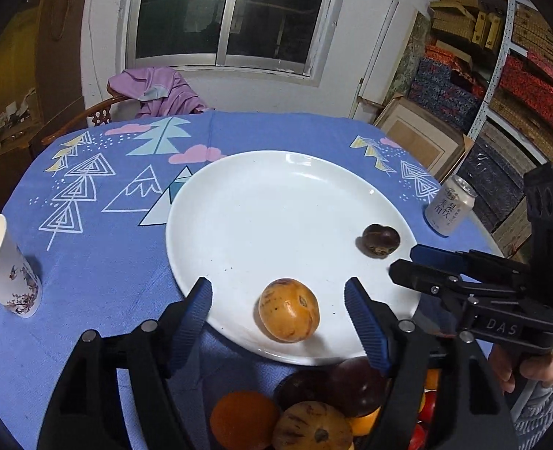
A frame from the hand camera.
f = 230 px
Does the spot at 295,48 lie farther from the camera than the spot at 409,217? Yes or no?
yes
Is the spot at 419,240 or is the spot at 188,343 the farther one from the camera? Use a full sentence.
Of the spot at 419,240 and the spot at 188,343, the more remote from the camera is the spot at 419,240.
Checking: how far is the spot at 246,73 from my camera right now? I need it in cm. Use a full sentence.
The spot at 246,73 is at a depth of 102.9 cm.
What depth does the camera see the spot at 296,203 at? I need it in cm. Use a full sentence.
Relative to the camera, the spot at 296,203 sits at a depth of 26.7 cm.
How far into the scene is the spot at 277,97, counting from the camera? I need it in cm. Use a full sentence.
From the viewpoint of this photo, the spot at 277,97 is 116.8 cm away.
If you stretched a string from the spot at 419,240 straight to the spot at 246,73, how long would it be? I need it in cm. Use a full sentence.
Going straight from the spot at 419,240 to the spot at 246,73 covers 119.5 cm.
